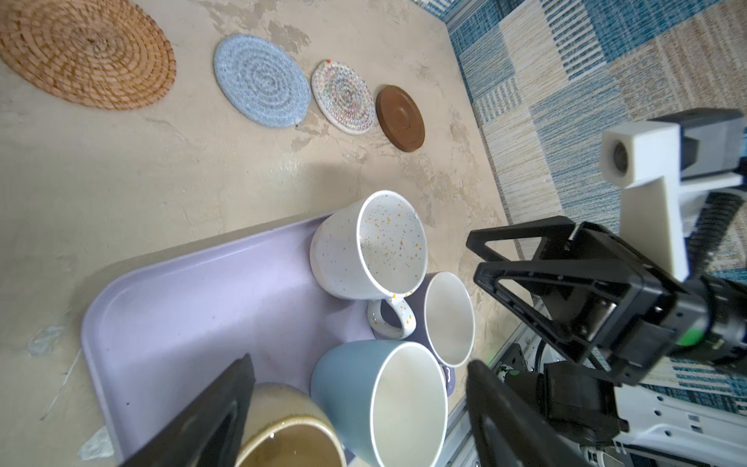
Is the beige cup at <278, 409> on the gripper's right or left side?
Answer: left
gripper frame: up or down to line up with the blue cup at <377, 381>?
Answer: down
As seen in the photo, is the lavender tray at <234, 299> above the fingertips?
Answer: yes
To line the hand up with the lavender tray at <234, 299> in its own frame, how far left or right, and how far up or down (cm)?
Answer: 10.6cm to the left, 6.8cm down
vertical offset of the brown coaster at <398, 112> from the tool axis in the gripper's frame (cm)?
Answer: 5.0cm up
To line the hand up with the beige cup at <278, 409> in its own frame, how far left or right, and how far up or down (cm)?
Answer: 4.6cm to the left, 7.2cm down
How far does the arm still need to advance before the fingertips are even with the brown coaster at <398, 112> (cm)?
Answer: ~41.2cm
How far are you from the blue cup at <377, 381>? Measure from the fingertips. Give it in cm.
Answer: ~9.1cm
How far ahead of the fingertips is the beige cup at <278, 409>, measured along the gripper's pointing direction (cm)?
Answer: ~3.2cm
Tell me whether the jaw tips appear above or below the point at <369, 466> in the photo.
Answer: above
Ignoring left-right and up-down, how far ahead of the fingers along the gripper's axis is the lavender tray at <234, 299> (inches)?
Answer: ~4.6in
